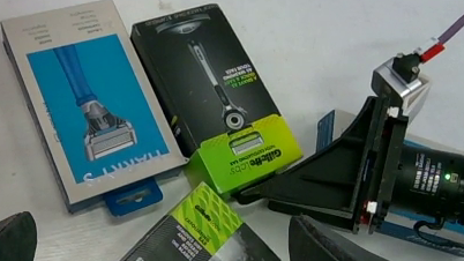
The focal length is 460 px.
Prompt: How far must you still advance to be level with the black-and-lime pack at pixel column 229, row 125? Reply in plain English.
Response: About 0.218m along the axis.

Prompt: If the gripper were to line up with the black-and-lime pack at pixel column 229, row 125, would it shift left or right? Reply in plain English.
Response: The answer is right.

